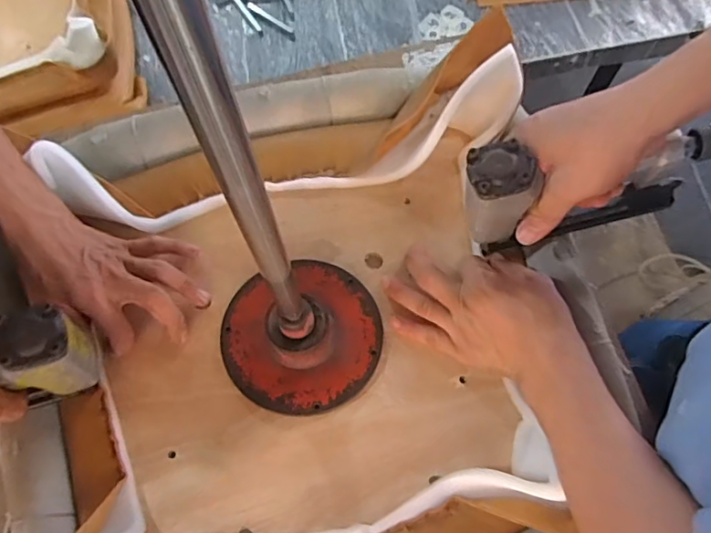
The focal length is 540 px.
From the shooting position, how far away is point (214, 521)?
1.432 feet

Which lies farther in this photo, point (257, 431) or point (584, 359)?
point (257, 431)

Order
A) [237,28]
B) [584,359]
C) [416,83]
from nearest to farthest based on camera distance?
[584,359], [416,83], [237,28]

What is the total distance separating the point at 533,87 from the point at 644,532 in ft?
3.21

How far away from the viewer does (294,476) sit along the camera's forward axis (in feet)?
1.48

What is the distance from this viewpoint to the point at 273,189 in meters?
0.55

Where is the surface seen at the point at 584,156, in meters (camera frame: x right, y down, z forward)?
(0.165, -0.077, 0.395)

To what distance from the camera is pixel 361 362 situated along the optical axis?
1.576 feet

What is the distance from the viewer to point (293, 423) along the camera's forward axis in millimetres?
468

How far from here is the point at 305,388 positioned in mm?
467

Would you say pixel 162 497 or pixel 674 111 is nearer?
pixel 674 111

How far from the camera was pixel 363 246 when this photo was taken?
0.54m

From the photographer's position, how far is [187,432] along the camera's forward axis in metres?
0.47

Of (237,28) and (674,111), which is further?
(237,28)

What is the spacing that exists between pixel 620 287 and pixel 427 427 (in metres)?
1.11

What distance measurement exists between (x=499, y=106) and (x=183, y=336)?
1.251 ft

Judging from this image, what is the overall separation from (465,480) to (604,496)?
0.386 ft

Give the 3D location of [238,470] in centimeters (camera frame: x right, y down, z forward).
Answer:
(-10.1, 17.8, 45.3)

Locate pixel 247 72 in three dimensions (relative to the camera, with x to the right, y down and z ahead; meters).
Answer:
(-0.194, -0.344, 1.025)

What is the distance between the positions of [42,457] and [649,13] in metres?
1.24

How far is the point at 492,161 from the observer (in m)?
0.42

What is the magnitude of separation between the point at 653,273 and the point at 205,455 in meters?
1.32

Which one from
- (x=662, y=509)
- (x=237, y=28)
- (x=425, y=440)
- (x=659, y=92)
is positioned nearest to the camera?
(x=662, y=509)
